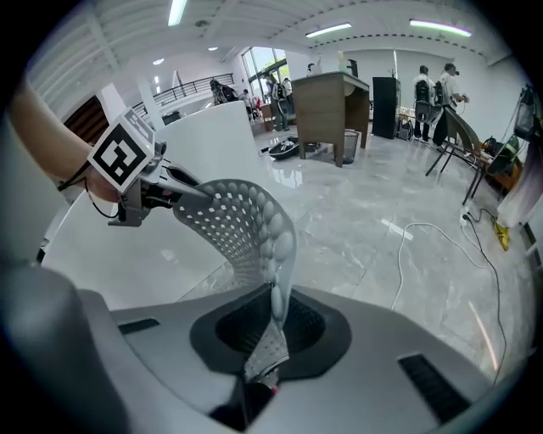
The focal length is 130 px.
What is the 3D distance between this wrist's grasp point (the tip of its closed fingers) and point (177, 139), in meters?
0.401

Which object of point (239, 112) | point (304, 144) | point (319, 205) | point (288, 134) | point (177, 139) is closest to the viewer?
point (177, 139)

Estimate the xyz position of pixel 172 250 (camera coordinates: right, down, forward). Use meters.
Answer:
(-0.375, 0.117, 0.382)

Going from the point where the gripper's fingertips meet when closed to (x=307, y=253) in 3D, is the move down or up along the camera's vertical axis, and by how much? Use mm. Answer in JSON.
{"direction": "down", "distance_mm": 100}

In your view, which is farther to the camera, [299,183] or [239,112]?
[299,183]

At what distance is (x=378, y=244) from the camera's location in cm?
47.0

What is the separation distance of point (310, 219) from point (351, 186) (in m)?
0.419

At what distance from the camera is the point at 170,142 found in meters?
0.253

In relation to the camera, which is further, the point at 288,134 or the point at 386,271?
the point at 288,134

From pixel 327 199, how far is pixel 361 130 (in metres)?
1.188

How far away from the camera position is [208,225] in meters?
0.255

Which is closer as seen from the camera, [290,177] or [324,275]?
[324,275]

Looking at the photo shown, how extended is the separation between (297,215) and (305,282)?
35.9cm

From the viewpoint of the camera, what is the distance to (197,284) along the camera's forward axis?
504mm

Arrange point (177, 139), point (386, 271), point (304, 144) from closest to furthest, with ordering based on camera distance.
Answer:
point (177, 139) → point (386, 271) → point (304, 144)

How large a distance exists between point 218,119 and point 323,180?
0.783m

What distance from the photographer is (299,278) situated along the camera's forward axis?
46.4 cm

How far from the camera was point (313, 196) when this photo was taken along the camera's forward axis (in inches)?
30.97

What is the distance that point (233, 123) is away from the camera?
339 millimetres

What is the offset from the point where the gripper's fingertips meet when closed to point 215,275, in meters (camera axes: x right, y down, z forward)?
(-0.276, 0.211, 0.425)

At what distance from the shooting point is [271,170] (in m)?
1.181

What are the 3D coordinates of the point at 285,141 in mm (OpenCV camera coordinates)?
(113, -920, 1378)

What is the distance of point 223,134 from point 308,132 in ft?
3.040

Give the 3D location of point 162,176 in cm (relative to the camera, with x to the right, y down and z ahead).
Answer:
(-16.4, -6.0, 14.4)

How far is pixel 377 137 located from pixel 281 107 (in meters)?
2.303

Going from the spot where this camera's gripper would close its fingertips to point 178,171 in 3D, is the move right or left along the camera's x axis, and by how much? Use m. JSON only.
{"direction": "left", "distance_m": 0.168}

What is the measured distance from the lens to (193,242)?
0.432m
